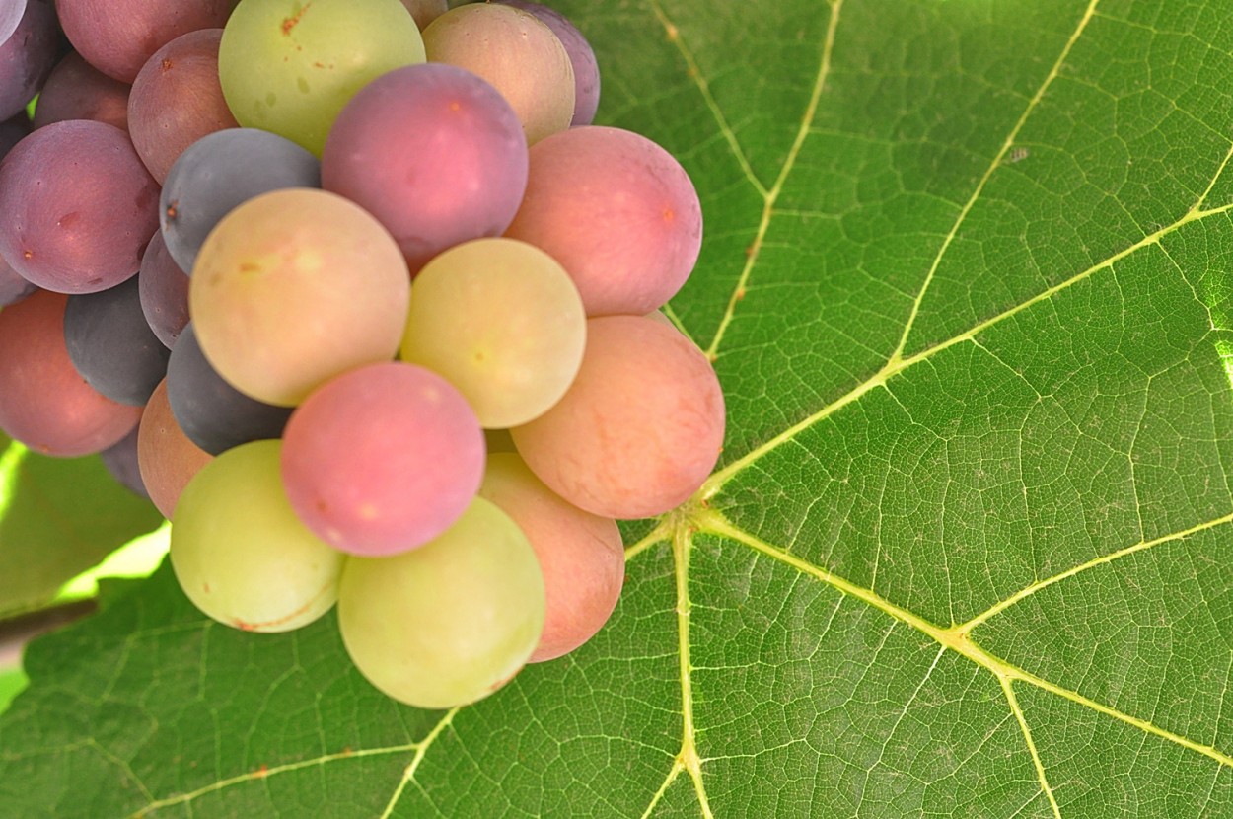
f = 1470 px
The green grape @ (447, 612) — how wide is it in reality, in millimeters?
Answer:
15 mm
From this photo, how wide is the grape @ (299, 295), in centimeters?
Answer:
1.7 cm
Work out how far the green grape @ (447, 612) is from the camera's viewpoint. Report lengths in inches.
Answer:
4.2 in
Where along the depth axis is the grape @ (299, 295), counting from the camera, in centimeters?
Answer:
10.4 cm
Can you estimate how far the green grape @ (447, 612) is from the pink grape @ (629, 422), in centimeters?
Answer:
2.1 cm
